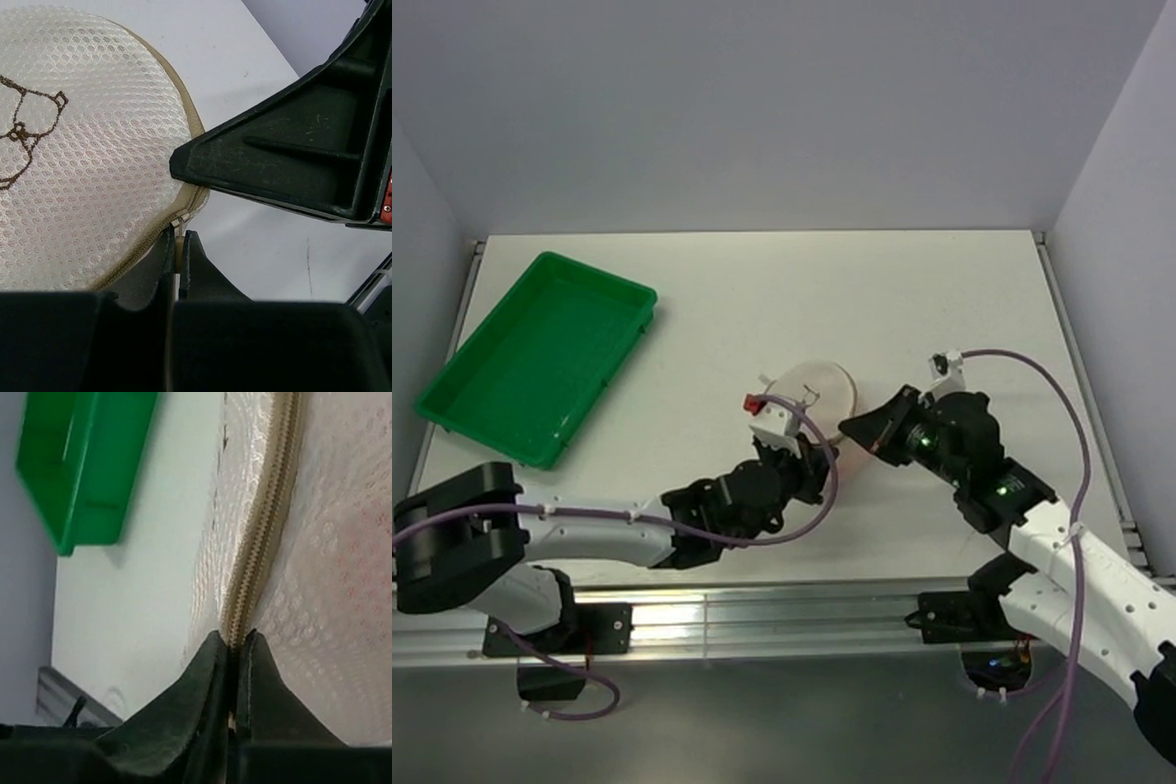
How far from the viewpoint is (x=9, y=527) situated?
80.2 cm

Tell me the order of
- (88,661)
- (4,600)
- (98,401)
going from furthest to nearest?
(4,600), (88,661), (98,401)

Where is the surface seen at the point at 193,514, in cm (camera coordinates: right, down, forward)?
(-0.1, -6.4, 48.1)

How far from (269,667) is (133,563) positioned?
478 mm

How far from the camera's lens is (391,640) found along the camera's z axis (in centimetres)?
15.3

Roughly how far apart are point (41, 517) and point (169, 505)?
20.0 cm

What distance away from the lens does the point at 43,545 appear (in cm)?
82.7

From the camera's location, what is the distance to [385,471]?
139 mm

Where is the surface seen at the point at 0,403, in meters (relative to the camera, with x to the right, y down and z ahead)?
(-0.263, -0.250, 0.776)

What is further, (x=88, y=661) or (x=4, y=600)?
(x=4, y=600)

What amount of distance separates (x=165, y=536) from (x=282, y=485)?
0.40m

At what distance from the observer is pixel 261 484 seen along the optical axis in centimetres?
13.1

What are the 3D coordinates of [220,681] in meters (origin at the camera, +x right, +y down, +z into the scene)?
(0.005, 0.018, 0.108)

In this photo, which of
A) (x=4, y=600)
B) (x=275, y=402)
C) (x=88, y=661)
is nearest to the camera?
(x=275, y=402)

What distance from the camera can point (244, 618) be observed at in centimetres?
13.5

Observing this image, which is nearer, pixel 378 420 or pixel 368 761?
pixel 368 761

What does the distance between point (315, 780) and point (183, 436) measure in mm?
489

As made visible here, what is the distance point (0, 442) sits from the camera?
0.78 meters

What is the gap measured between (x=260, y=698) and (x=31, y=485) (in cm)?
66.1

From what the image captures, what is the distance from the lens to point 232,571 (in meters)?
0.14

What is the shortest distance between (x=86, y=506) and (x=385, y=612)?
1.501ft

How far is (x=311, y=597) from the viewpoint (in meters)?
0.14

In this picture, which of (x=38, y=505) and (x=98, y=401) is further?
(x=38, y=505)
